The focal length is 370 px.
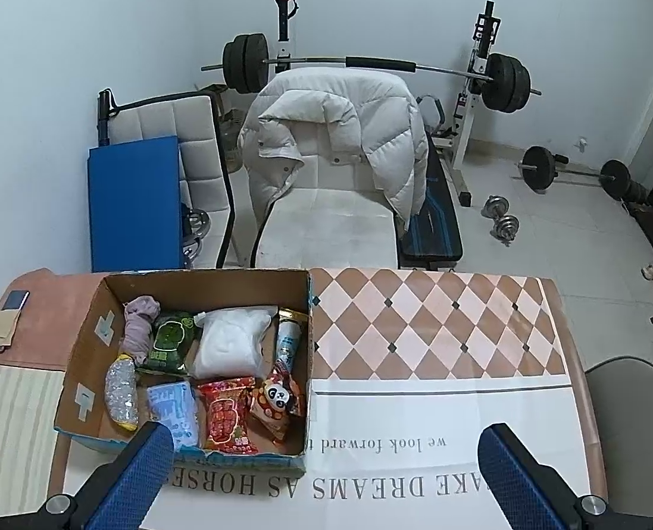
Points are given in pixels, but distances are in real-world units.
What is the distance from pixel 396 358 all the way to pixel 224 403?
0.839 feet

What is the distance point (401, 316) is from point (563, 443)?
338 mm

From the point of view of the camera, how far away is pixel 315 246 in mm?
1078

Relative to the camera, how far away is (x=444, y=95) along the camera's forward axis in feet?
6.447

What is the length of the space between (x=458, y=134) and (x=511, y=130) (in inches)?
20.80

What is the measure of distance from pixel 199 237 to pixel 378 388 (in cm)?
82.0

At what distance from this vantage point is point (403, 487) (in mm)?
399

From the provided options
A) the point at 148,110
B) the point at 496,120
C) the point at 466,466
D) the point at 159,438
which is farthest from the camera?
the point at 496,120

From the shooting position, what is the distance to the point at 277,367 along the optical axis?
0.427 m

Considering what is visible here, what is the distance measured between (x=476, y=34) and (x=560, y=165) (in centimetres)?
126.2

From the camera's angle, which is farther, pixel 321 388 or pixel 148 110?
pixel 148 110

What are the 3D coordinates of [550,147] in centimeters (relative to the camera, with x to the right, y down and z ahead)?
(157.9, -89.7, 216.4)

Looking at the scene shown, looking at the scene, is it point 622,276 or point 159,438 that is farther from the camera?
point 622,276

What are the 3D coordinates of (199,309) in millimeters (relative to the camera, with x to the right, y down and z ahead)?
(-199, 66, 544)

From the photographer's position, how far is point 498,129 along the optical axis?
212.6 cm

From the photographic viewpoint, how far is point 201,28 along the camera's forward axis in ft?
5.387

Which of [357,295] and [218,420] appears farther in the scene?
[357,295]

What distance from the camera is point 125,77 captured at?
1054mm

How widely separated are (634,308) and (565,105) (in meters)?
1.365

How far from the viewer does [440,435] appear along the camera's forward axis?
1.459ft

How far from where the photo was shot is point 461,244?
1540 millimetres

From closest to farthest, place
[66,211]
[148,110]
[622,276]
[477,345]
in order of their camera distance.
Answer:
[477,345]
[66,211]
[148,110]
[622,276]

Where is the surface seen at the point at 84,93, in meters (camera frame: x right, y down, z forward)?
(-0.724, -0.558, 0.850)
